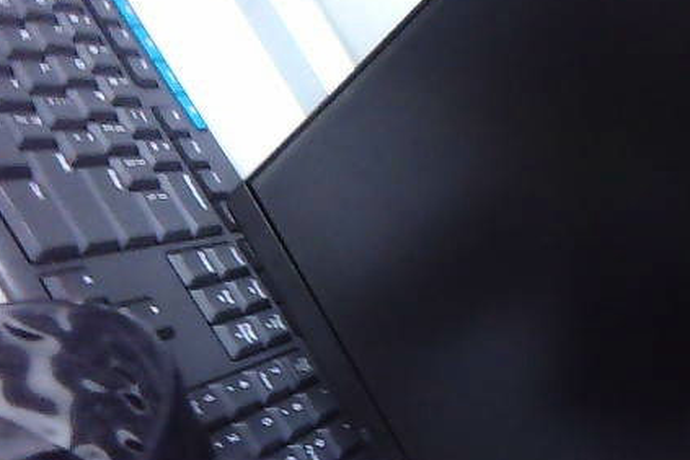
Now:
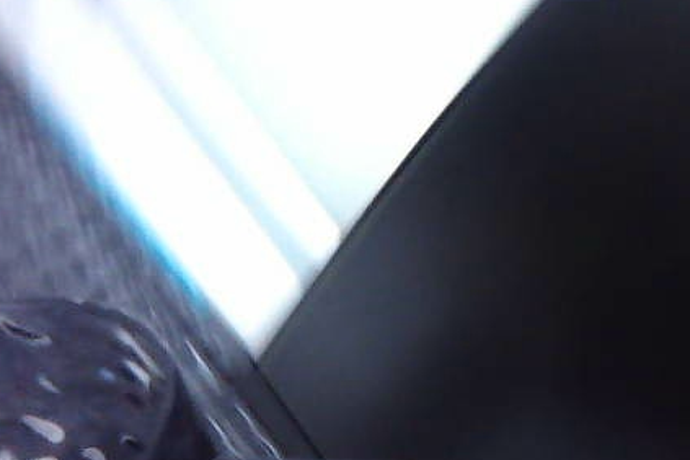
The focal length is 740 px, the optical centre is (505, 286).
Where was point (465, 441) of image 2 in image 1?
[475, 295]
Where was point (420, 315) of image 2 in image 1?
[448, 148]
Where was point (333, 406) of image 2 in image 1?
[333, 237]
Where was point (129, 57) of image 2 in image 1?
out of view
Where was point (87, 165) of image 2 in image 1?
out of view
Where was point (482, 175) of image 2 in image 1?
out of view
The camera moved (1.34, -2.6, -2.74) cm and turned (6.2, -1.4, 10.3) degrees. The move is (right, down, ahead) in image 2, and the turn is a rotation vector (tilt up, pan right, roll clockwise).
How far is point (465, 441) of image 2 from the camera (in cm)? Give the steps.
In image 1: (475, 295)
Lens distortion: small
Without the rotation = (475, 295) rotated by (-6.2, 1.4, -10.3) degrees = (502, 379)
Shift in y = 379 − 441 = -62 px
Pixels from centre = 379 − 286 = 93 px
Depth = (focal length × move down − pixels from centre × move ahead) / shift = (740 × (-2.6) − 93 × (-2.74)) / (-62) = (-1924 − (-254.82)) / (-62) = -1669.18 / (-62) = 26.9 cm
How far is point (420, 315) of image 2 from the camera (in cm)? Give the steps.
In image 1: (448, 148)
Lens distortion: small
Without the rotation = (448, 148) rotated by (-6.2, 1.4, -10.3) degrees = (450, 240)
Shift in y = 240 − 315 = -75 px
Pixels from centre = 240 − 286 = -46 px
Depth = (focal length × move down − pixels from centre × move ahead) / shift = (740 × (-2.6) − (-46) × (-2.74)) / (-75) = (-1924 − 126.04) / (-75) = -2050.04 / (-75) = 27.3 cm
